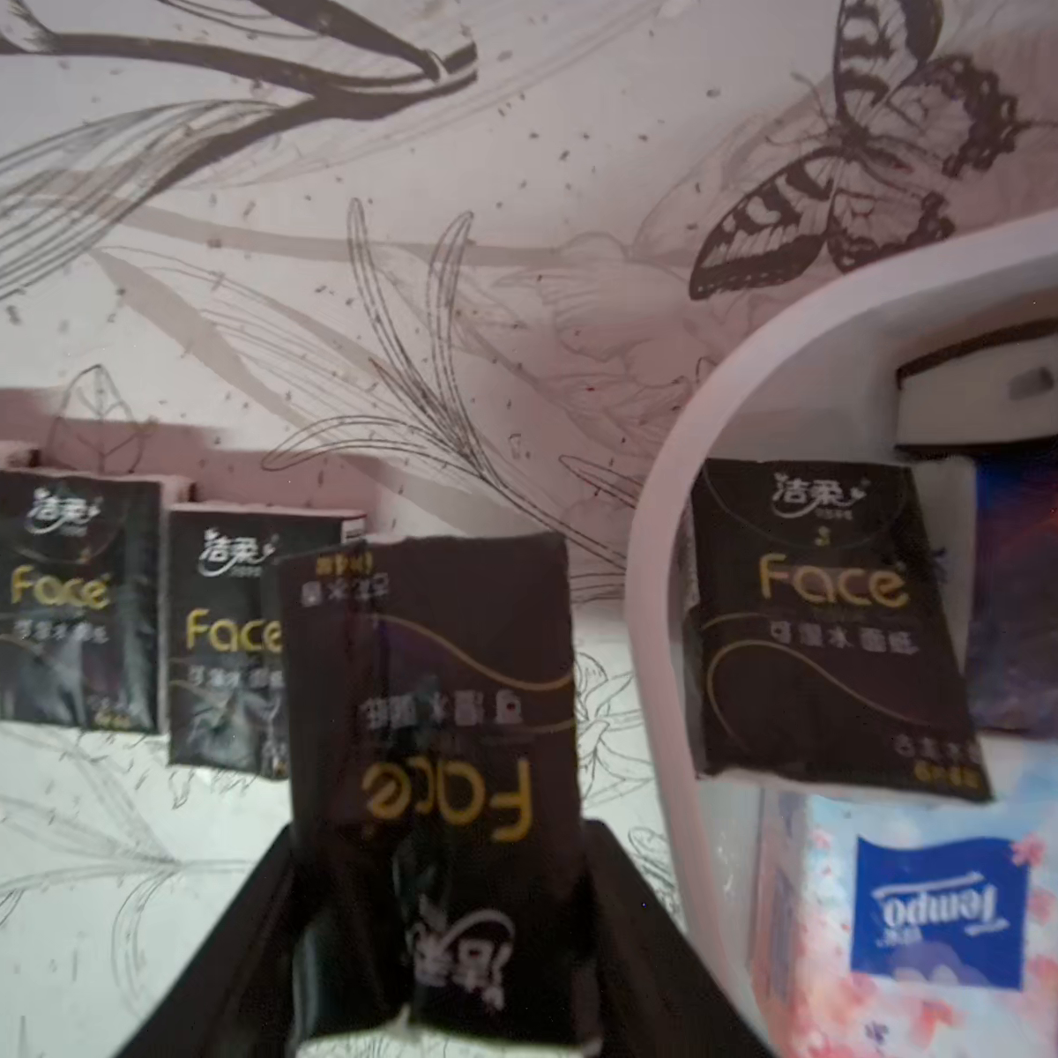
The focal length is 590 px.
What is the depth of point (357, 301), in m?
0.16
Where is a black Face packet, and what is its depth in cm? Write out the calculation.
Pixel: (425, 629)
Edge pixels: (292, 800), (578, 789)
Size in the image = sqrt((578 - 292)^2 + (800 - 789)^2) = 286 px
True size ≈ 4.0 cm
Distance from the camera = focal length * true size / size in the image = 590 * 4.0 / 286 = 8.3 cm
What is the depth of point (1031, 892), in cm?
11.9
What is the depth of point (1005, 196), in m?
0.14
